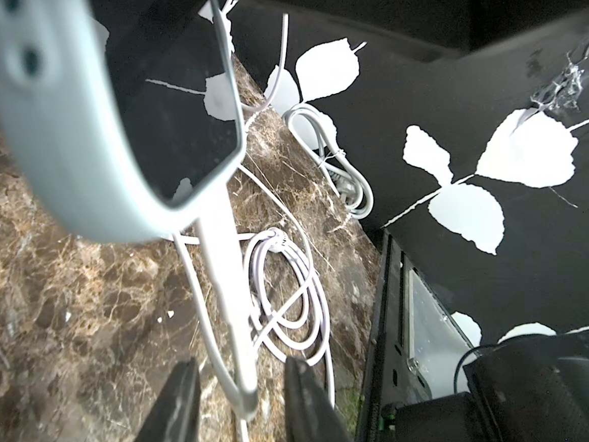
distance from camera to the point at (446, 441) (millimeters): 242
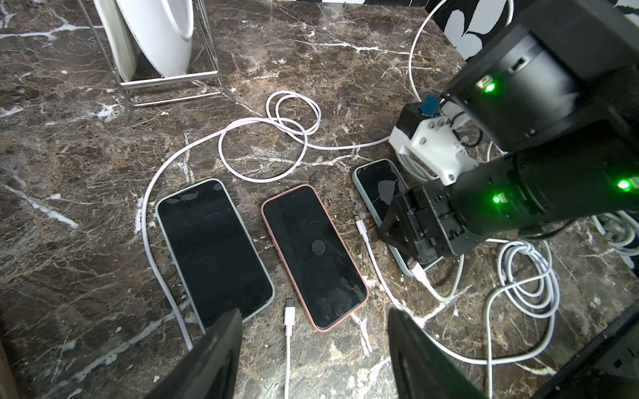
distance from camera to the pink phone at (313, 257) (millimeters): 260
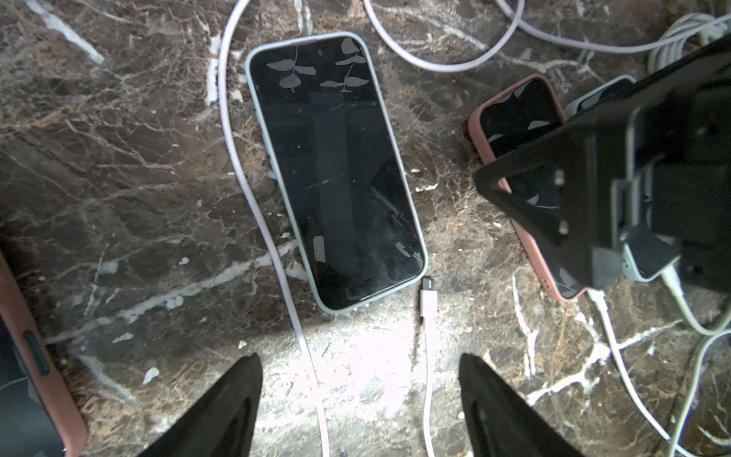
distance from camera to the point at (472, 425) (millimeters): 88
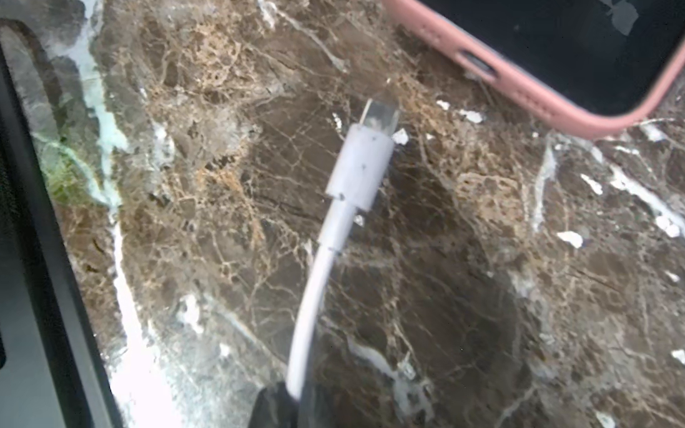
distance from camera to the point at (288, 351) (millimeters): 144
